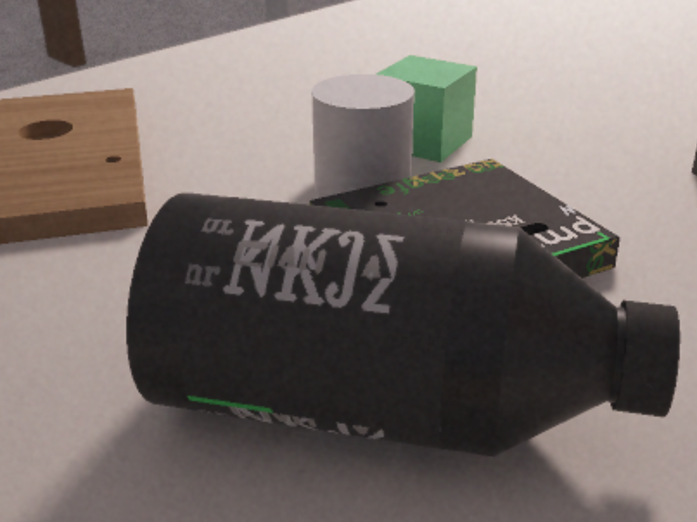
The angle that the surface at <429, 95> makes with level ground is 89°.
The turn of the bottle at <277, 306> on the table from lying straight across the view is 13°.
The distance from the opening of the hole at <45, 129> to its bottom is 0.3 inches.
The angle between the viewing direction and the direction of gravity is 59°.
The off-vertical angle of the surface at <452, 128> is 0°.
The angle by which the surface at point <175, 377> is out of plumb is 6°.
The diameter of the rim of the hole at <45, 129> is 1.0 inches.
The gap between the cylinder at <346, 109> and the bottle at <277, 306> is 3.8 inches.
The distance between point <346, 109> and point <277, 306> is 6.1 inches.
